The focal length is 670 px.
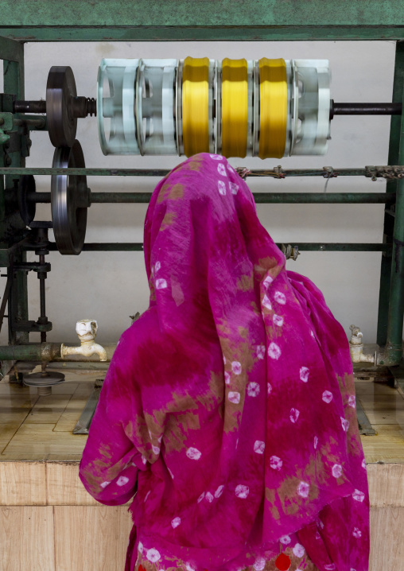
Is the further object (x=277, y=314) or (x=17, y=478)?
(x=17, y=478)

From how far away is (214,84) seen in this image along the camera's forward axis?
2008 millimetres

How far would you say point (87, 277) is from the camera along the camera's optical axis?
11.1 feet

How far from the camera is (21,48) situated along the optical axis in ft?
7.87

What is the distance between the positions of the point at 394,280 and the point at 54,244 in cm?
117

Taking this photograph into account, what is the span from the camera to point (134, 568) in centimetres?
143

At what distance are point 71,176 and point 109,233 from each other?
1.05m

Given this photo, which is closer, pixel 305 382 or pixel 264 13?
pixel 305 382

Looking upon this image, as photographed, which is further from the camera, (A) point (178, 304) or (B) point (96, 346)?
(B) point (96, 346)

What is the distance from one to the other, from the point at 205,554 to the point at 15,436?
3.38 ft

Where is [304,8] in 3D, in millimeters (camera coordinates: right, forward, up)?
(286, 1877, 775)

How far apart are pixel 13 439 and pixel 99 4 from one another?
4.38ft

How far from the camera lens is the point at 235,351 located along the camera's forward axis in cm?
119

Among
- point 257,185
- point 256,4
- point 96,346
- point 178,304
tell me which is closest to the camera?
point 178,304

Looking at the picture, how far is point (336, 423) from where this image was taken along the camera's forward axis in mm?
1342

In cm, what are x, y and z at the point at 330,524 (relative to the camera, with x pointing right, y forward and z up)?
(27, 140, -50)

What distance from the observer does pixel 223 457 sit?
1249 mm

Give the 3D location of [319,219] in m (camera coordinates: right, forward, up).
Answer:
(0.56, 3.23, 0.32)

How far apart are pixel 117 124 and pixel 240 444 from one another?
3.69 feet

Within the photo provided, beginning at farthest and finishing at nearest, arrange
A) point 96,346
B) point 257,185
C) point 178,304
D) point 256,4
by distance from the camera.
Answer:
point 257,185 → point 96,346 → point 256,4 → point 178,304

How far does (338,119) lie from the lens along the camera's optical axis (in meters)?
3.04

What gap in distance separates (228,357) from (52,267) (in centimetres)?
233

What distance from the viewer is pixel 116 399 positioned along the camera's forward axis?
1.24 metres
